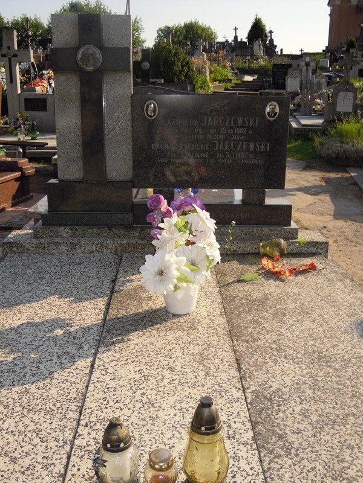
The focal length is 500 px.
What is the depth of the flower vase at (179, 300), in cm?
253.5
